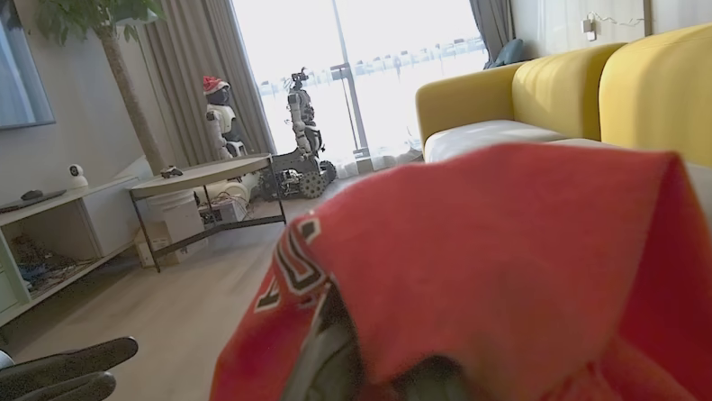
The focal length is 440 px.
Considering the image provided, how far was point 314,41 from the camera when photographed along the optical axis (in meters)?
3.87

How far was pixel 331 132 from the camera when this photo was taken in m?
3.99

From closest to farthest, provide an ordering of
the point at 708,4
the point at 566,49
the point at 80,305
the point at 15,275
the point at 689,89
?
the point at 689,89
the point at 708,4
the point at 15,275
the point at 80,305
the point at 566,49

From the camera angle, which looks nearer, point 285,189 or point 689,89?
point 689,89

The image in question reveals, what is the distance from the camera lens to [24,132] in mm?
2350

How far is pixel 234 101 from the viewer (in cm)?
377.7

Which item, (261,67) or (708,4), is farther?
(261,67)

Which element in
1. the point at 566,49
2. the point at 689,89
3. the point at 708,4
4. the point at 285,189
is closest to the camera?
the point at 689,89

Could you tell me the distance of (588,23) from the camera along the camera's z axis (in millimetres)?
2159

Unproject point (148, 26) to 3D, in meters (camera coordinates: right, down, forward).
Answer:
(-1.692, -1.423, 3.666)

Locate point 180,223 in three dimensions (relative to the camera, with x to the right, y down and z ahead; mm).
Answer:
(-946, 126, 2451)

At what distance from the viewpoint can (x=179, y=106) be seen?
12.343 ft

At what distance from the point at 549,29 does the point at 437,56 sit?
1.15 m

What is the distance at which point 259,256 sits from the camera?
2281 mm

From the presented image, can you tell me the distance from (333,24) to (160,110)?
1614 mm

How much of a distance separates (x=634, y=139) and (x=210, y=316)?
1.58 meters

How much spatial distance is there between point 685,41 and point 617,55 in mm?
366

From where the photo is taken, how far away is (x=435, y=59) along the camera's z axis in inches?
149.57

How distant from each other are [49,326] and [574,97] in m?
2.42

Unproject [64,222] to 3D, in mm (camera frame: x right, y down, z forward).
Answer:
(-1365, 101, 2135)

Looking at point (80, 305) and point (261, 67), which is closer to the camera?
point (80, 305)

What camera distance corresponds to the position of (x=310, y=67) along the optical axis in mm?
3893

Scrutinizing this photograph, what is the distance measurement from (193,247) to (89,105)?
1.18 m
